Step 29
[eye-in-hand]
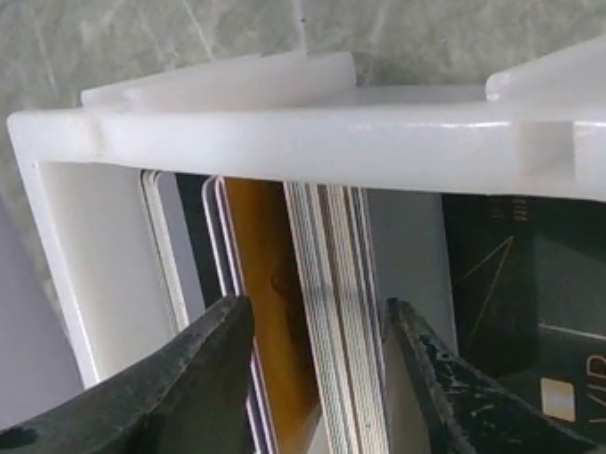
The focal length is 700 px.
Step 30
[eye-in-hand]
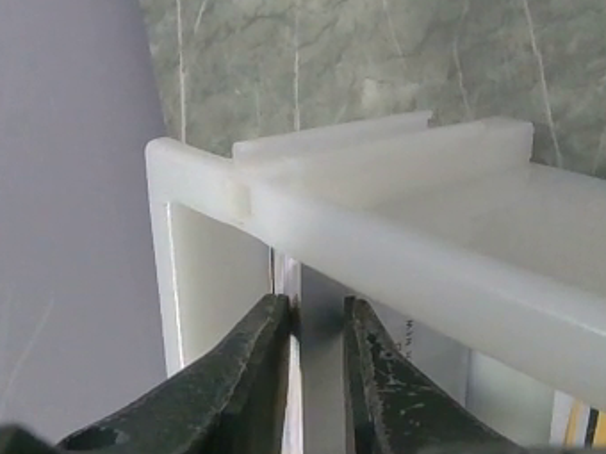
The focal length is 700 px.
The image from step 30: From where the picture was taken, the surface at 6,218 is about 29 cm away.
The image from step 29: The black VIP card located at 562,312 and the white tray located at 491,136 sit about 9 cm from each other.
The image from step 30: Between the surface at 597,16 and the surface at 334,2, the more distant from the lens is the surface at 334,2.
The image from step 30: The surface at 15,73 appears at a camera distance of 29 cm.
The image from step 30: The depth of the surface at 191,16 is 27 cm.
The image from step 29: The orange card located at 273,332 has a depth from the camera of 16 cm.
